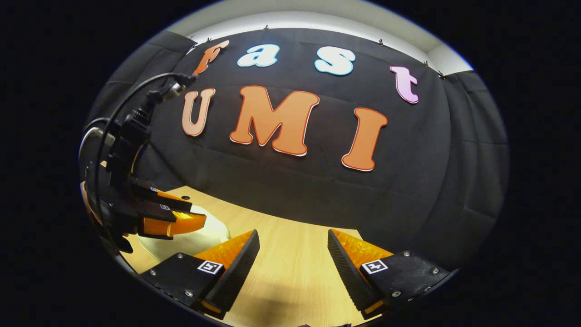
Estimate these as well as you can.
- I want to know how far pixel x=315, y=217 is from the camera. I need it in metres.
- 0.662 m
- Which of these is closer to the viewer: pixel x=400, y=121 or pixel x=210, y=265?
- Pixel x=210, y=265
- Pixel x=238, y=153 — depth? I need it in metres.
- 0.608 m
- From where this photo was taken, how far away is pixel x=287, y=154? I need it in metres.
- 0.579 m
